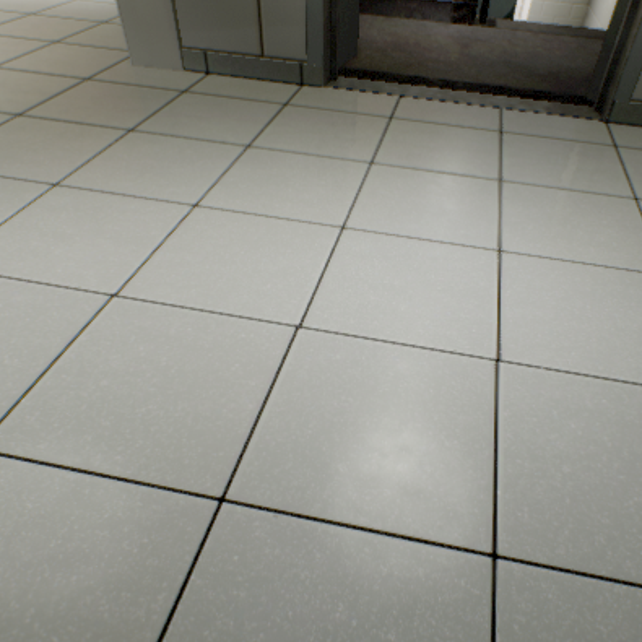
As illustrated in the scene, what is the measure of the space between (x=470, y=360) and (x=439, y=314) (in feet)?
0.59

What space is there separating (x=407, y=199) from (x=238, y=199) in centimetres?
58

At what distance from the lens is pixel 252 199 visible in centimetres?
183

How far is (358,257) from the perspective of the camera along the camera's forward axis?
157 centimetres

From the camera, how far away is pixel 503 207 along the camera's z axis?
5.93 feet

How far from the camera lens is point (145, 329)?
4.35 feet

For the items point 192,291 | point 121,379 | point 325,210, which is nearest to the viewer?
point 121,379

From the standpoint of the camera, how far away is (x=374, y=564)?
86 cm

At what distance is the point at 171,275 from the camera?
1.50 meters

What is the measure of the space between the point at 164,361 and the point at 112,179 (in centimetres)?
97

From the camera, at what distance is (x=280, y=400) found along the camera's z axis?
1145 mm

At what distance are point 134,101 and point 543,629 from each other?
2.58m

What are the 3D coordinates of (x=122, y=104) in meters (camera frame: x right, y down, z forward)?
(-0.87, -0.96, 2.48)

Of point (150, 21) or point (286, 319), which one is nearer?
point (286, 319)

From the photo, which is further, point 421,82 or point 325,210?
point 421,82

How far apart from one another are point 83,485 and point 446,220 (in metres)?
1.31

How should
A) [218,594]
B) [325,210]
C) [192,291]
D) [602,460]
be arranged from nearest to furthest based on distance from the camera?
[218,594], [602,460], [192,291], [325,210]

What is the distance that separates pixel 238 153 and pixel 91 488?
4.85ft

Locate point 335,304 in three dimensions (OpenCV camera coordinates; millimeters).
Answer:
(45, -40, 1397)

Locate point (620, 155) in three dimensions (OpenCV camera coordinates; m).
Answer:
(1.29, -0.71, 2.16)

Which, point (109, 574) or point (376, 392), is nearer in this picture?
point (109, 574)

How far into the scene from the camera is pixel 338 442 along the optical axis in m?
1.05

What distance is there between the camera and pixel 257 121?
7.77ft
